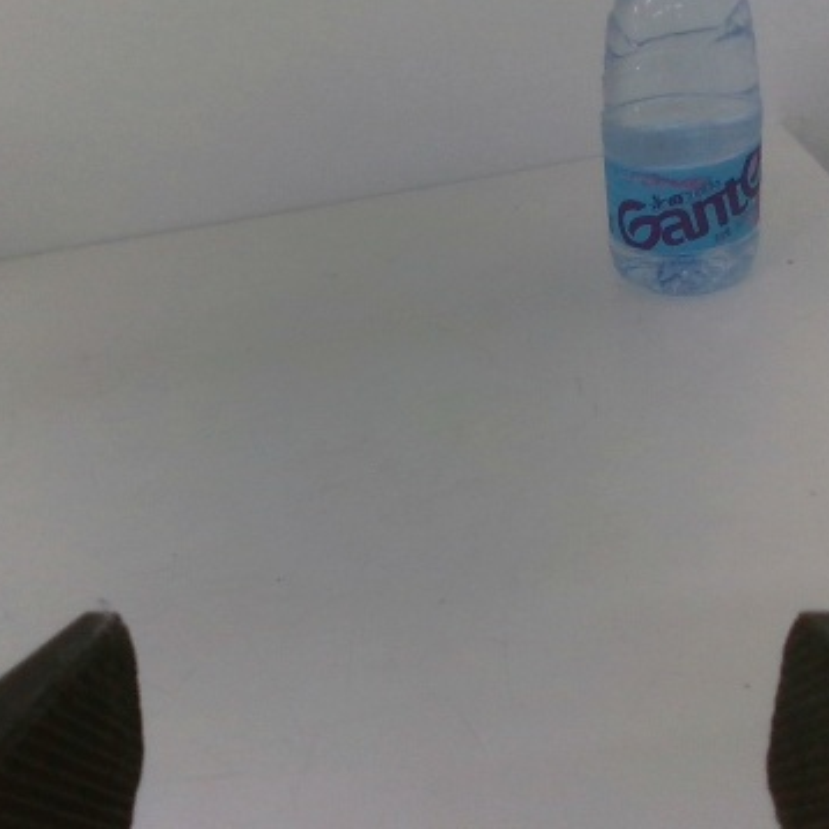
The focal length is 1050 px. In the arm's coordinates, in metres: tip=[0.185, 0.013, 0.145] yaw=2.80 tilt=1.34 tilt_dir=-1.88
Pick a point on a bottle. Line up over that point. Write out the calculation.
Bottle: at (681, 75)
Where the gripper would land: below the image
Error right in the image ~ 0.098 m
Error up in the image ~ 0.337 m
Image right, in the arm's axes = (cos(yaw), sin(yaw)) = (cos(2.80), sin(2.80)) = (-0.942, 0.335)
Image up, in the arm's axes = (-sin(yaw), cos(yaw)) = (-0.335, -0.942)
Move = error right * image right + error up * image up = 0.098 * (-0.942, 0.335) + 0.337 * (-0.335, -0.942) = (-0.205, -0.285) m
New position = tip + move = (0.185, 0.013) + (-0.205, -0.285) = (-0.020, -0.272) m
Distance to move = sqrt((-0.205)**2 + (-0.285)**2) = 0.351 m
Lined up before moving (within 0.02 m)? 0.351 >= 0.02, so no
